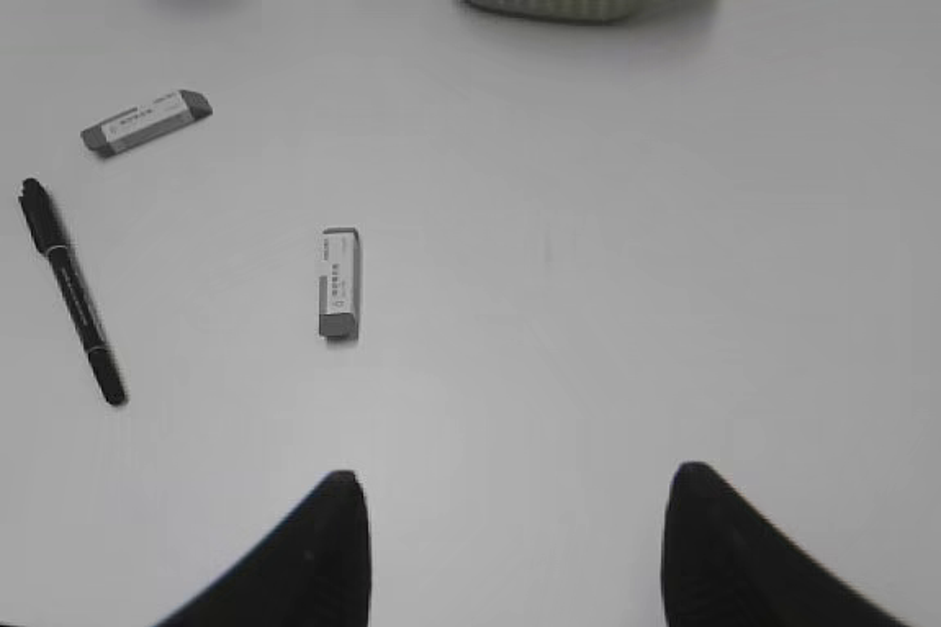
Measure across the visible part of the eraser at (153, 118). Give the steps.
Physical size ≈ 6.2 cm
Edges: (87, 146), (203, 98)
Size in the image = √((203 − 87)² + (146 − 98)²) = 126 px
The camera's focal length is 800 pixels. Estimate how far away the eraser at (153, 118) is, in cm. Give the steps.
Distance from the camera = focal length × physical size ÷ size in the image = 800 × 6.2 ÷ 126 = 39.4 cm
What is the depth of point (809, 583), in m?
0.086
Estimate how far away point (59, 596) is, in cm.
32.0
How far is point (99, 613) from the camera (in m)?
0.317
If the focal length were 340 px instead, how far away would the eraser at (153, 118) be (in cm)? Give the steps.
Distance from the camera = focal length × physical size ÷ size in the image = 340 × 6.2 ÷ 126 = 16.7 cm
